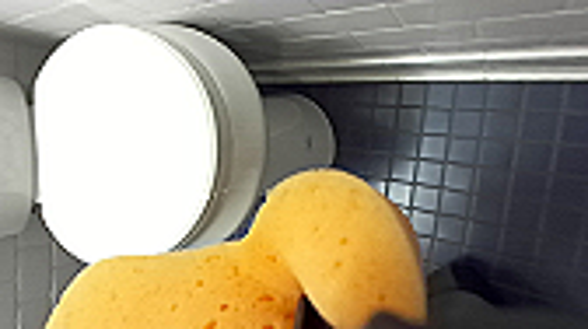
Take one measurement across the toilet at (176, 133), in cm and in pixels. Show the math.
Real size ≈ 55.6 cm
Edges: (37, 150), (322, 116)
Size in pixels = √((322 - 37)² + (150 - 116)²) = 287 px
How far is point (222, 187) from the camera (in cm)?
34.1
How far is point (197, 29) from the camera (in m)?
0.488
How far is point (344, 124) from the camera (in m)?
0.718
